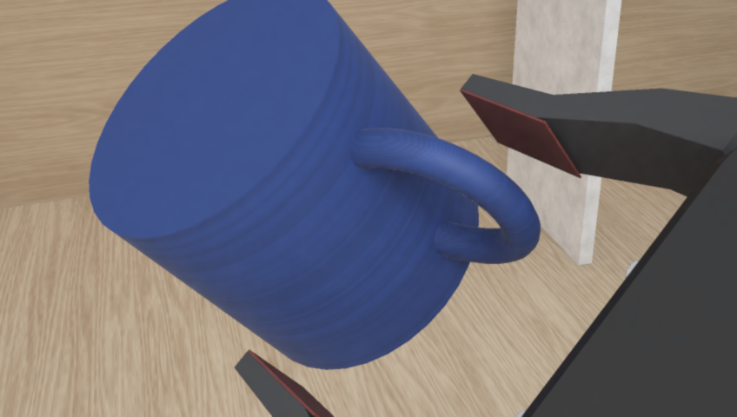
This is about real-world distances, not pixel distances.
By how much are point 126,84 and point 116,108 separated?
259.8 cm

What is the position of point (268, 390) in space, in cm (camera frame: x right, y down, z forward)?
(-2.4, 4.3, 20.8)

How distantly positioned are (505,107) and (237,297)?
8.7cm

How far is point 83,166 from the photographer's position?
280.1 cm

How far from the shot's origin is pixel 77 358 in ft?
6.636

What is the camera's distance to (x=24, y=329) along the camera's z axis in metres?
2.133

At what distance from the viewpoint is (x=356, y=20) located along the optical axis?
2.935 m

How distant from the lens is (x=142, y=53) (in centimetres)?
272.8

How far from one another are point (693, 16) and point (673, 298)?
357.6 centimetres

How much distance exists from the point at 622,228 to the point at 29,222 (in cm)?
176.8

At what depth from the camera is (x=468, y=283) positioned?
231.9 centimetres

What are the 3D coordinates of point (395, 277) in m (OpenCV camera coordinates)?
(0.008, 0.019, 0.244)

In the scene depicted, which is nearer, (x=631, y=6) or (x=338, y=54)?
(x=338, y=54)

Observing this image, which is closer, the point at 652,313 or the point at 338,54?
the point at 652,313

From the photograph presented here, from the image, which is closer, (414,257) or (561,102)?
(561,102)

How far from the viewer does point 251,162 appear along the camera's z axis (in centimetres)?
21.2

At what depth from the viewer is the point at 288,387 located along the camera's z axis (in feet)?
0.678
